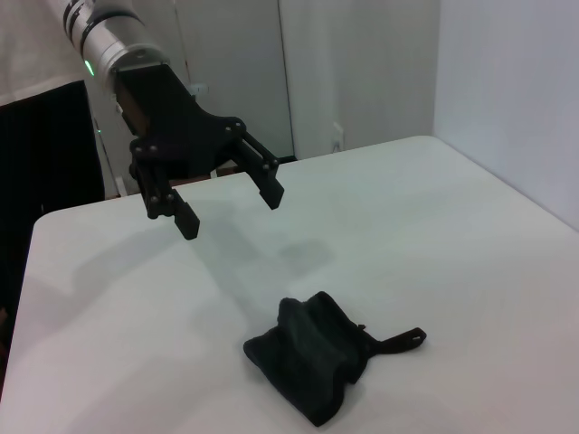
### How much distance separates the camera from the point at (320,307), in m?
The point at (320,307) has a depth from the camera of 0.492 m.

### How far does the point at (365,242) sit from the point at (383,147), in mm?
As the crow flies, the point at (383,147) to the point at (365,242) is 247 mm.

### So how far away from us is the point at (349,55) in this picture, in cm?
Along the camera's viewing axis, the point at (349,55) is 124.9 cm out.

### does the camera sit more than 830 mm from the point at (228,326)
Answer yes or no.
no

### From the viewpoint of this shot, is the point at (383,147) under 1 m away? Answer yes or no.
yes

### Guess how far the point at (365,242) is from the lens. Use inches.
The point at (365,242) has a depth from the camera of 24.0 in.

